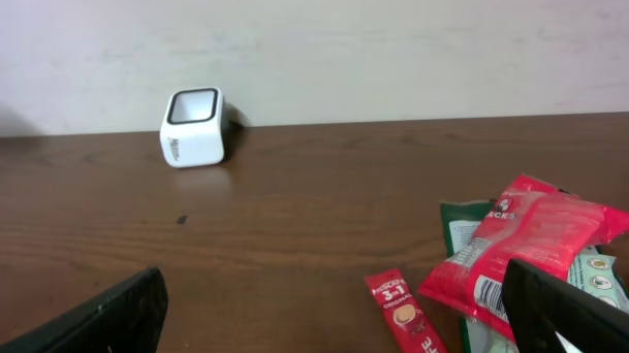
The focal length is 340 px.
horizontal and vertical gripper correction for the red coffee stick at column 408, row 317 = right 6.2 cm / down 13.9 cm
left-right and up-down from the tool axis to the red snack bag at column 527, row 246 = right 14.0 cm / down 7.5 cm
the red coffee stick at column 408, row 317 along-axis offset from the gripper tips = 11.7 cm
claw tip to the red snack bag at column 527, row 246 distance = 20.0 cm
